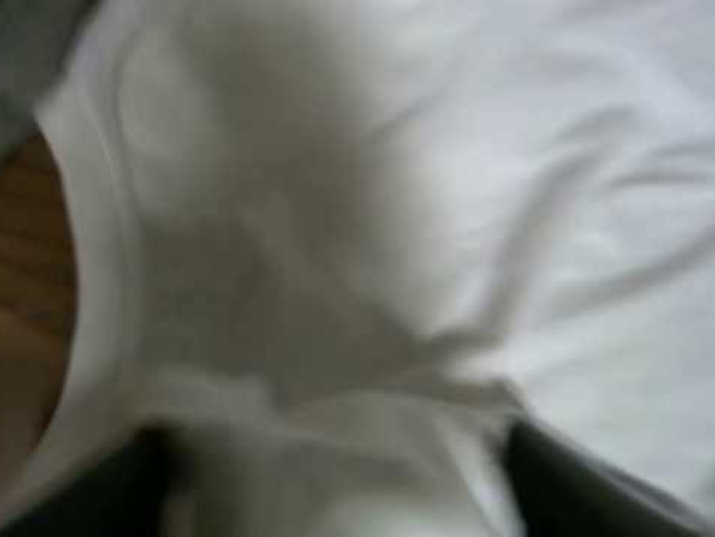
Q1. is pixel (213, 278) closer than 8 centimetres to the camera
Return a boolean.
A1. False

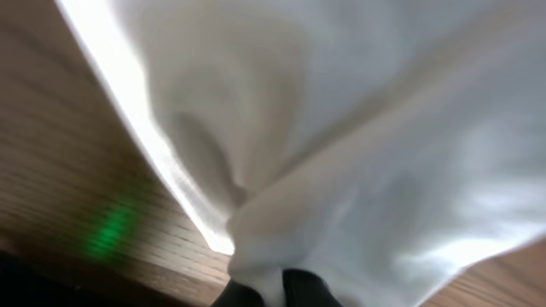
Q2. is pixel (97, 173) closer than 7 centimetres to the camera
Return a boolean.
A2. False

